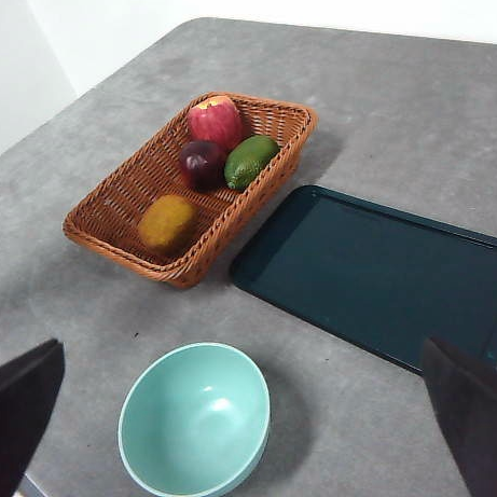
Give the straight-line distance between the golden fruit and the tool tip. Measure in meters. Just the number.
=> 0.418
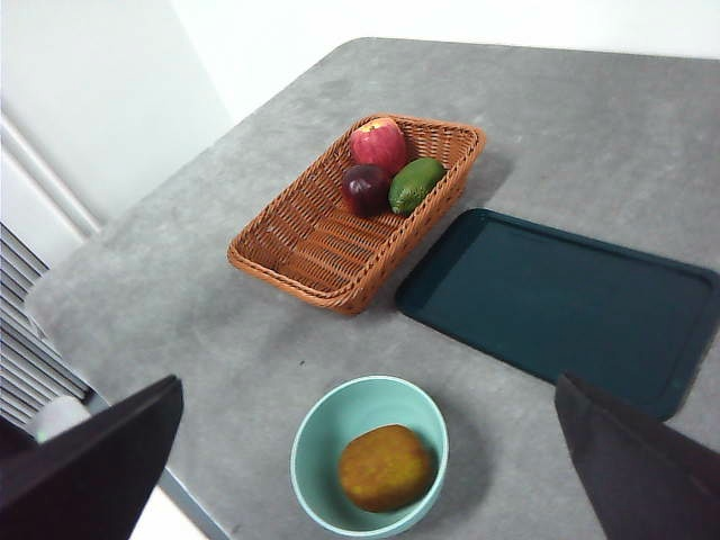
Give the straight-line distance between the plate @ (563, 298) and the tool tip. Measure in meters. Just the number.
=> 0.396
